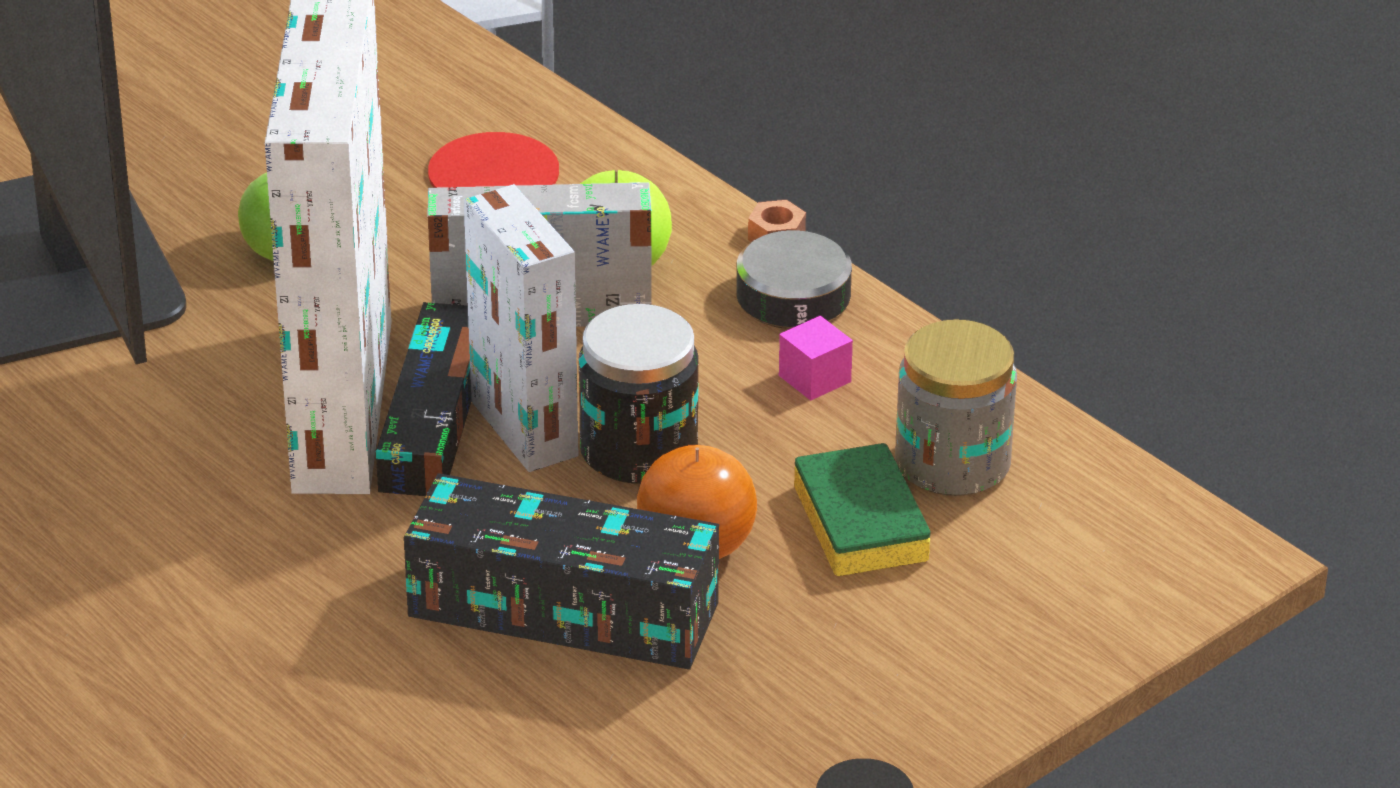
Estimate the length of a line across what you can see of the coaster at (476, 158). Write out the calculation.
Physical size ≈ 9.8 cm
Endpoints: (430, 160), (556, 157)
Apparent size = √((556 − 430)² + (160 − 157)²) = 126 px
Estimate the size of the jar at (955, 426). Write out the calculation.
Physical size ≈ 12.1 cm
Endpoints: (952, 495), (960, 320)
Apparent size = √((960 − 952)² + (495 − 320)²) = 175 px
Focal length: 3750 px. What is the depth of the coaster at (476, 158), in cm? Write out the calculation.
Depth = focal length × physical size / apparent size = 3750 × 9.8 / 126 = 291.7 cm
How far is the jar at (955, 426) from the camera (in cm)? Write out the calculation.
Depth = focal length × physical size / apparent size = 3750 × 12.1 / 175 = 259.3 cm
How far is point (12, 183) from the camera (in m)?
2.886
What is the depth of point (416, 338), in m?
2.683
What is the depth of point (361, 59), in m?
2.507
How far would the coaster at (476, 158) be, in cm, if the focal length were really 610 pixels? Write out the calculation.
Depth = focal length × physical size / apparent size = 610 × 9.8 / 126 = 47.4 cm
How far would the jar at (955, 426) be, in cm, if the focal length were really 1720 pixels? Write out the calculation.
Depth = focal length × physical size / apparent size = 1720 × 12.1 / 175 = 118.9 cm
